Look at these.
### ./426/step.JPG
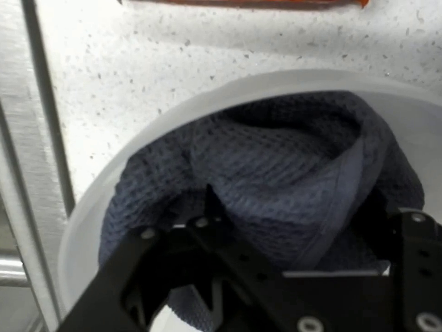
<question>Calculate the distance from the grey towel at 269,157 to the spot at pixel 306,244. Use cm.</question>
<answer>roughly 3.6 cm</answer>
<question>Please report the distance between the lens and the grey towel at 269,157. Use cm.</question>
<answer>The grey towel at 269,157 sits about 12.2 cm away.</answer>
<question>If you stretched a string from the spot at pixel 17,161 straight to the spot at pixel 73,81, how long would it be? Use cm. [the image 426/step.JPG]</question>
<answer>Around 6.8 cm.</answer>
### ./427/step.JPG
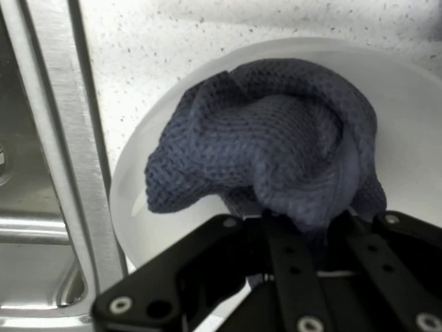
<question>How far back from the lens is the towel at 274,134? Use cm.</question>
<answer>The camera is 11.5 cm from the towel at 274,134.</answer>
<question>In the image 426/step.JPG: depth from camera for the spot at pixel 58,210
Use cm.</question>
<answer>22.8 cm, roughly.</answer>
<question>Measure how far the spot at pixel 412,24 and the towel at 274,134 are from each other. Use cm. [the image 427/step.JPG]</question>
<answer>Approximately 15.1 cm.</answer>
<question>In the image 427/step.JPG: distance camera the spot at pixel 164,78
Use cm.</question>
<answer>23.0 cm, roughly.</answer>
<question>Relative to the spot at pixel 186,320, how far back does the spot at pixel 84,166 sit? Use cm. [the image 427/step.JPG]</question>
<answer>by 17.9 cm</answer>
